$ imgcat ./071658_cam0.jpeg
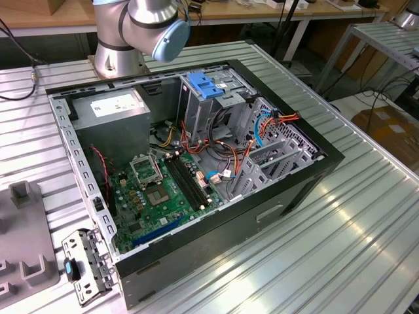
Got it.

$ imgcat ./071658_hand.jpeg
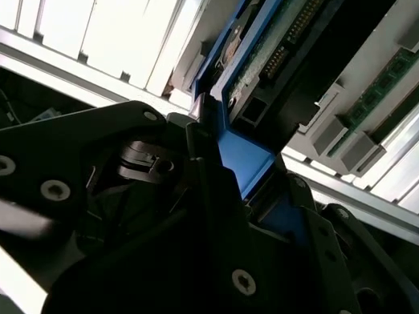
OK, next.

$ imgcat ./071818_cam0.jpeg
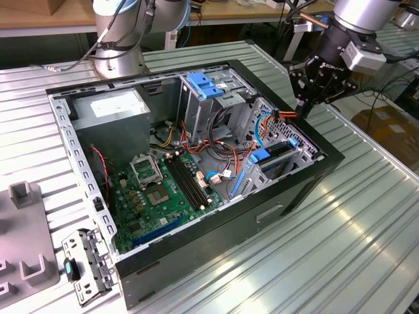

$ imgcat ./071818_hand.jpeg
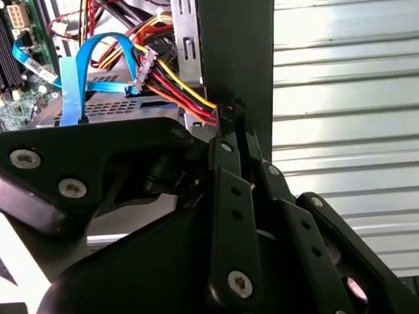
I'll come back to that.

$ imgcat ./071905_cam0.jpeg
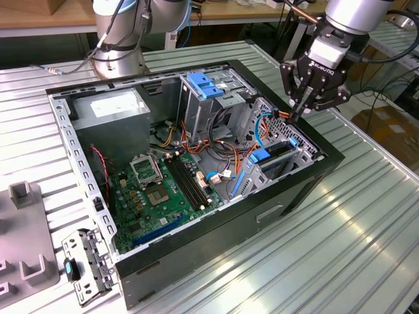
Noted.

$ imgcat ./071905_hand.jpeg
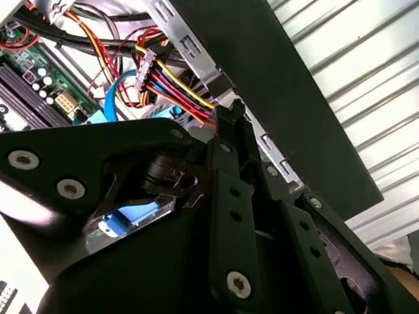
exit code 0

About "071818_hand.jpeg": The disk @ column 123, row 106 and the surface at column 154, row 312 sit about 192 mm from each other.
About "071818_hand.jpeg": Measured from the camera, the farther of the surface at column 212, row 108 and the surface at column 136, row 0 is the surface at column 136, row 0.
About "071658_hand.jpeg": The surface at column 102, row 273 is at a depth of 61 mm.
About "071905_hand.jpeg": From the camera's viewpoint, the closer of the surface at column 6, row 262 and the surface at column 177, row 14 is the surface at column 6, row 262.
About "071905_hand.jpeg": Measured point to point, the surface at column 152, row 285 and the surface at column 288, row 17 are 309 mm apart.
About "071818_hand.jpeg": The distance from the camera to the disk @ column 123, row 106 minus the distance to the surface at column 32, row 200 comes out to 166 mm.
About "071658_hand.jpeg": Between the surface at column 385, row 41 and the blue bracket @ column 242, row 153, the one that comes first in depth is the blue bracket @ column 242, row 153.
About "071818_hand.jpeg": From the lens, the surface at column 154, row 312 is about 61 mm away.
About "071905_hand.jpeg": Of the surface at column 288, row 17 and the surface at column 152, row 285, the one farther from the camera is the surface at column 288, row 17.
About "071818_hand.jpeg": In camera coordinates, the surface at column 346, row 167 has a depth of 406 mm.
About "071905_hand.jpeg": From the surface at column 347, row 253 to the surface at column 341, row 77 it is 284 mm.
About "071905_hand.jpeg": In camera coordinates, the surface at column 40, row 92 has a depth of 318 mm.
